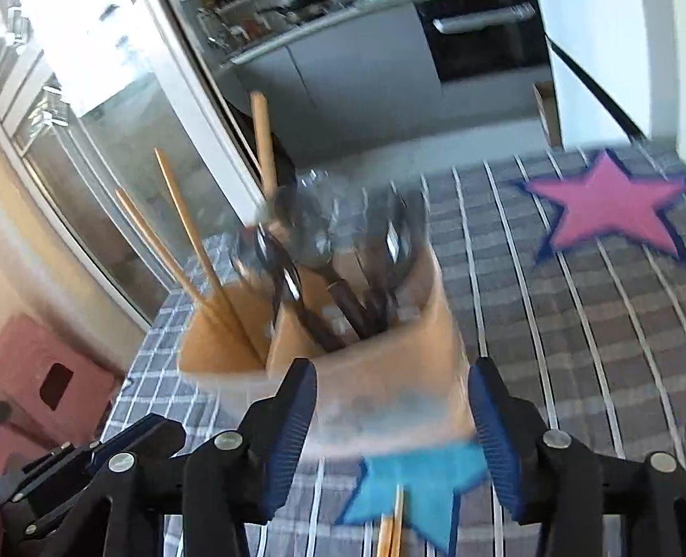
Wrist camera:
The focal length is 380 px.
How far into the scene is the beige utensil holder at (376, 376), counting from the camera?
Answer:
That's 17.7 cm.
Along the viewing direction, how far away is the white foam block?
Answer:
I can't see the white foam block here.
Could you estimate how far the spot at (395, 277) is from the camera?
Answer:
The spot at (395, 277) sits about 20.0 cm away.
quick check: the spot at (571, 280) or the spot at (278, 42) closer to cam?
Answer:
the spot at (571, 280)
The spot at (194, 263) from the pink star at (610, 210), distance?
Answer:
61.4 cm or so.
